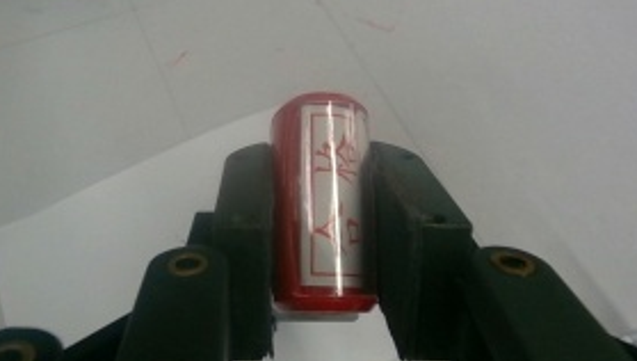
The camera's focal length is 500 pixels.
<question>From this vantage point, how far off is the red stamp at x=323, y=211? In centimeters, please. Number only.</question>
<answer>9.0</answer>
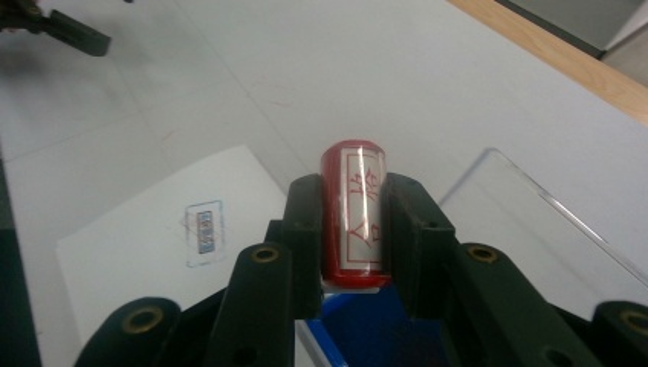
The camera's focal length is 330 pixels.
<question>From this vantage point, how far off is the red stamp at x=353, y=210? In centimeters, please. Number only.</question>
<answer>9.1</answer>
